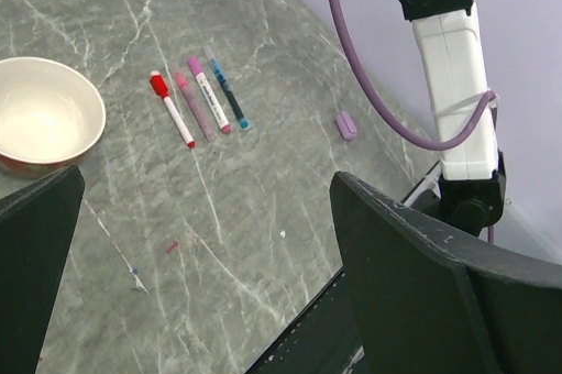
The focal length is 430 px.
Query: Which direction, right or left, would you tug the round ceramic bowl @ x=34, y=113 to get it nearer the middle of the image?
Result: right
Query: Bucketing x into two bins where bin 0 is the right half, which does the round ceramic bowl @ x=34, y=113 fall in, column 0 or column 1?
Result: column 1
